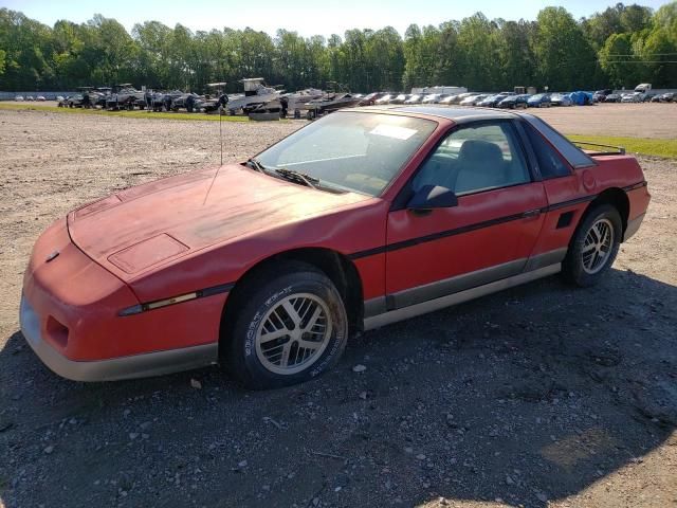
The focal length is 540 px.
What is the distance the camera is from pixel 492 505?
2271 mm

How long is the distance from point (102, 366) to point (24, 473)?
0.54 metres

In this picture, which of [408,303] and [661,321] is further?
[661,321]

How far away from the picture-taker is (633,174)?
4.80 metres

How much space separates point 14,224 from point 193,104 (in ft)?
129

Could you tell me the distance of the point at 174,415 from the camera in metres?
2.79

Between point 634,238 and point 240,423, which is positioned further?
point 634,238

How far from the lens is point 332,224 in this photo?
3018mm

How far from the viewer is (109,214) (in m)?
3.42

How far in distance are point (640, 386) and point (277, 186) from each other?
2.52 meters

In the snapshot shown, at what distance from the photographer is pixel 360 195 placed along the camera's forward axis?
3.27 meters

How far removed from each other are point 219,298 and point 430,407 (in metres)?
1.28

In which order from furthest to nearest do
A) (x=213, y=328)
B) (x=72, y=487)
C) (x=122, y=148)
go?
(x=122, y=148)
(x=213, y=328)
(x=72, y=487)

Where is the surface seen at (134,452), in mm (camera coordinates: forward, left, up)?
(2516, 951, -926)

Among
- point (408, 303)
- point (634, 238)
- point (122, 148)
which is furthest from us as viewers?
point (122, 148)

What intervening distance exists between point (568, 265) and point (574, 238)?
249mm

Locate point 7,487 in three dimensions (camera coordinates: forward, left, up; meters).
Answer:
(2.28, 1.40, -0.99)

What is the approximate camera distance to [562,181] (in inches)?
164

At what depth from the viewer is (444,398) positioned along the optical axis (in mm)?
3025

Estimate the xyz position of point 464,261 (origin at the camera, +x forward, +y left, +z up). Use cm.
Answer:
(362, -85, -5)

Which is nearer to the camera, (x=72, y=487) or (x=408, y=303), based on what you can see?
(x=72, y=487)

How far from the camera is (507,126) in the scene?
408cm

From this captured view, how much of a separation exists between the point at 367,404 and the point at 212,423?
83 cm
